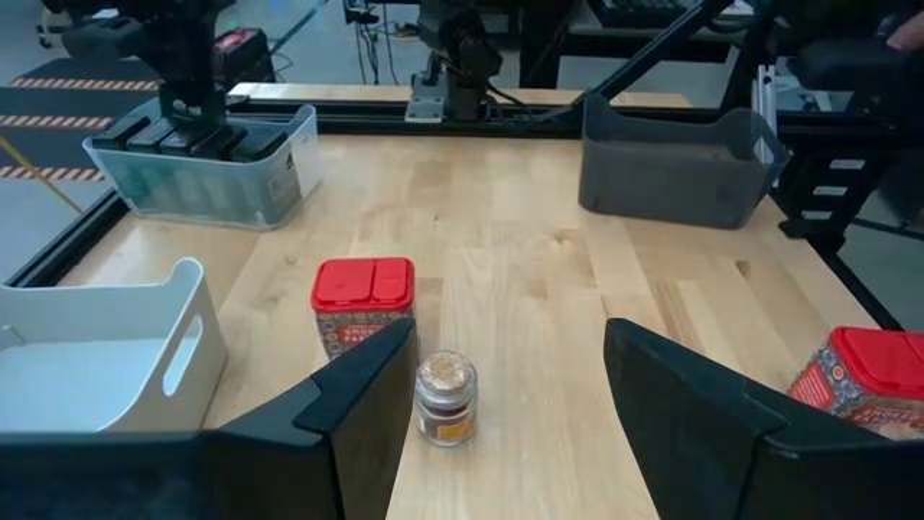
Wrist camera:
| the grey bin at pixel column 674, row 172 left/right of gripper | Right |
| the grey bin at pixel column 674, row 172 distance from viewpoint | 461 mm |
